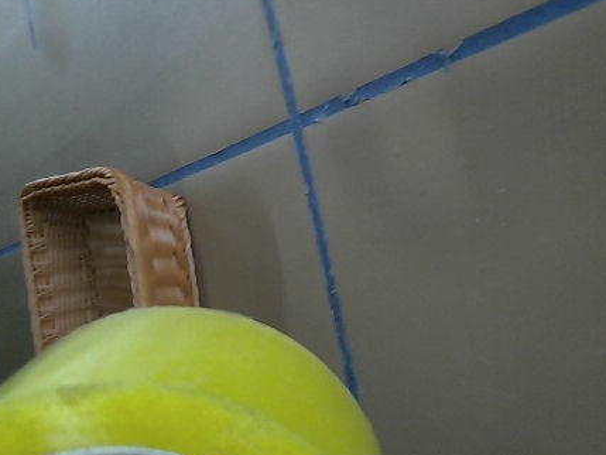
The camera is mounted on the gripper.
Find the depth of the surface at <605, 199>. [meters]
~0.296m

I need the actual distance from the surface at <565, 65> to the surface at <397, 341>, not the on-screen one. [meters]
~0.186m

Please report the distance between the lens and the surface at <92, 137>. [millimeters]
~670mm

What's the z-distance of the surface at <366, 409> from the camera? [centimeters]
~42.8cm

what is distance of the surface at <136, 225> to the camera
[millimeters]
~492mm

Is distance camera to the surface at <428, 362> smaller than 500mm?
yes

